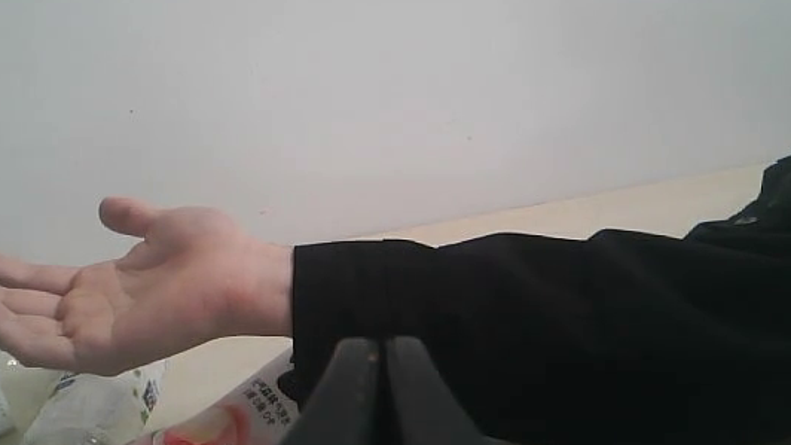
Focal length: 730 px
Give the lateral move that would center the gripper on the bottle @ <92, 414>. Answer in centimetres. 15.6 cm to the left, roughly.
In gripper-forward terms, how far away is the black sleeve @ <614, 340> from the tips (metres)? 0.149 m from the fingertips.
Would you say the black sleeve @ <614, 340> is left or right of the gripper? From what I can see, right.
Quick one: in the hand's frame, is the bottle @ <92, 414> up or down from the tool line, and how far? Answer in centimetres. It's 18.5 cm down in the gripper's frame.
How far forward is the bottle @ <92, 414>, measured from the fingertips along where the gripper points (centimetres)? The bottle @ <92, 414>: 23.9 cm.
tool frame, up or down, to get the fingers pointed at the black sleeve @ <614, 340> It's down.
